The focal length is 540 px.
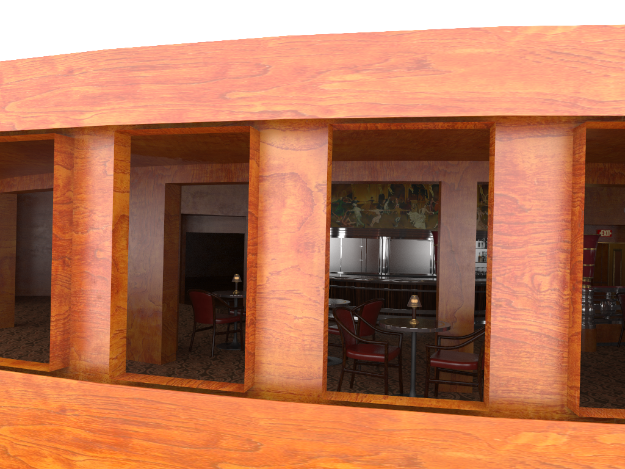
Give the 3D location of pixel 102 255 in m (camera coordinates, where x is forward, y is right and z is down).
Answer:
(3.34, -1.30, 0.08)

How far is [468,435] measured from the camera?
2.65 m

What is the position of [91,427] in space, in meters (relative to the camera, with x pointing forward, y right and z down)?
(3.09, -1.27, 1.06)

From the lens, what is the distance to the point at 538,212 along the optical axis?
281cm

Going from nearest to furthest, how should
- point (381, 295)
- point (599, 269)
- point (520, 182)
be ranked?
point (520, 182)
point (381, 295)
point (599, 269)

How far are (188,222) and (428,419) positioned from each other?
1283 centimetres

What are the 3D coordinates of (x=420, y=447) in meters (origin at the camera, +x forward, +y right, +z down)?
(2.69, 0.53, 1.02)

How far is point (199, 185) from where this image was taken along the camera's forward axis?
542 inches

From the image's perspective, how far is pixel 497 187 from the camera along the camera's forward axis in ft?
9.31

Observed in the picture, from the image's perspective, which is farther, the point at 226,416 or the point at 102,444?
the point at 102,444

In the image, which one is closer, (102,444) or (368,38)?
(368,38)

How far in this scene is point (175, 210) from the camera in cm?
630

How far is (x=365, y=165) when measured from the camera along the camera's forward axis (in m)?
5.41

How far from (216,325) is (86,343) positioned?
224 inches

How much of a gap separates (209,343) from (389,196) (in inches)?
337

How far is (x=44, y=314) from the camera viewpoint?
9727 mm

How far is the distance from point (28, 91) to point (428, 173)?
3515 mm

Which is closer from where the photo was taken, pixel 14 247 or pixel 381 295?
pixel 14 247

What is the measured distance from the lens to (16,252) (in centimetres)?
1260

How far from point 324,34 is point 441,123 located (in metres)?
0.75

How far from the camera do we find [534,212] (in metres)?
2.82

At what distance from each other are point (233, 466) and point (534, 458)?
1.52 meters

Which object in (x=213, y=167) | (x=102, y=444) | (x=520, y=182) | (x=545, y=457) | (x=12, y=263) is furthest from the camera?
(x=12, y=263)
